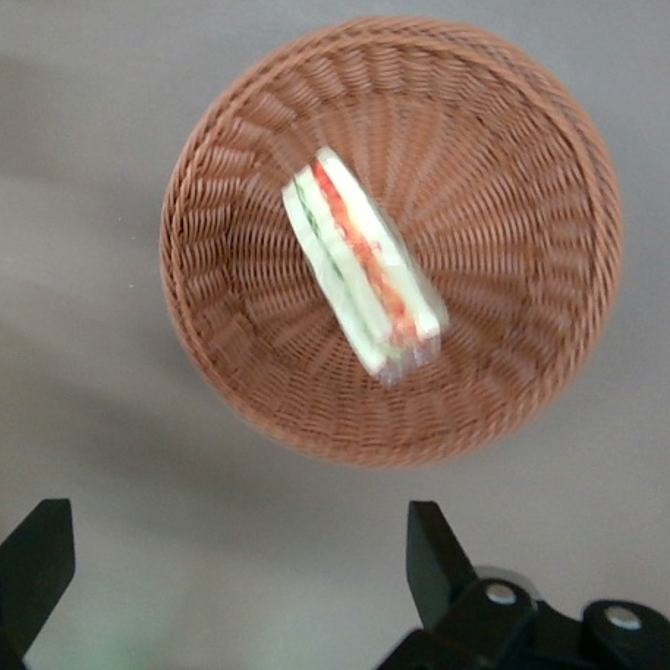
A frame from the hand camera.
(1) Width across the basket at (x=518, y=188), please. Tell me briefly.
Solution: The basket at (x=518, y=188): about 28.8 centimeters.
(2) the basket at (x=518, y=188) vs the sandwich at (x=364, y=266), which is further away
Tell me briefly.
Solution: Farther: the basket
